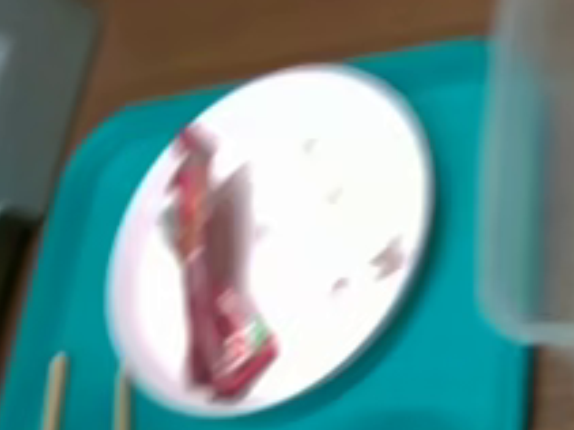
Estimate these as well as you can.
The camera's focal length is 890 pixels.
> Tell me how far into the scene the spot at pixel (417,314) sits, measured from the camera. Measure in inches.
~15.9 in
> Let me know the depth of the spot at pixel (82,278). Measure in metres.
~0.545 m
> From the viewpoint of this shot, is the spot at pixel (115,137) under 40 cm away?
no
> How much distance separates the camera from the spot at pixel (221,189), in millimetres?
~492 mm
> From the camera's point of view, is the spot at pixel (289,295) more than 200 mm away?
yes
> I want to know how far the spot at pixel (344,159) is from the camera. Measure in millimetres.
~458 mm
